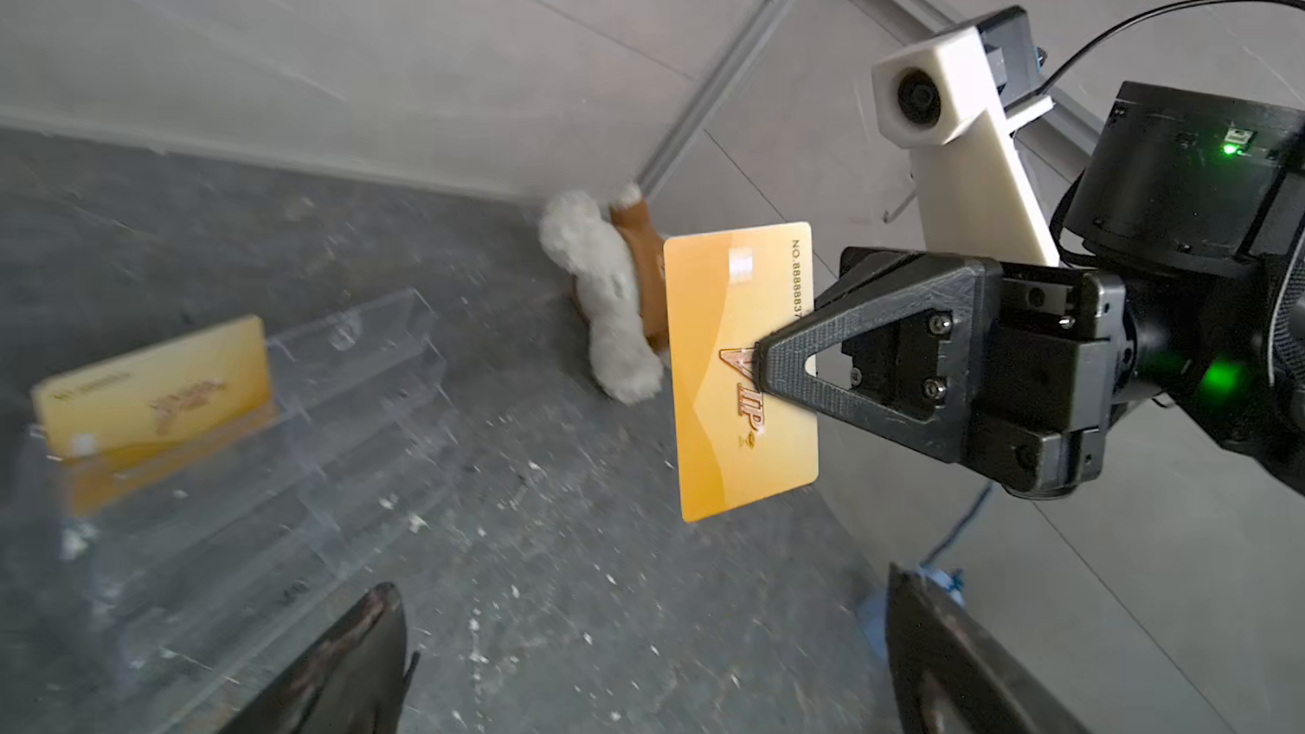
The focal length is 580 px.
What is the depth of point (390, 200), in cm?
62.1
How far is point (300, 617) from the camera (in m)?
0.32
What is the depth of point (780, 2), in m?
0.82
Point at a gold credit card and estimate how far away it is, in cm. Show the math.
Pixel: (738, 278)
Opposite edges: (737, 231), (754, 500)
Span in the image = sqrt((754 - 737)^2 + (500 - 231)^2) = 270 px
Real span ≈ 8.4 cm
Depth = focal length * real span / span in the image = 580 * 8.4 / 270 = 18.0 cm
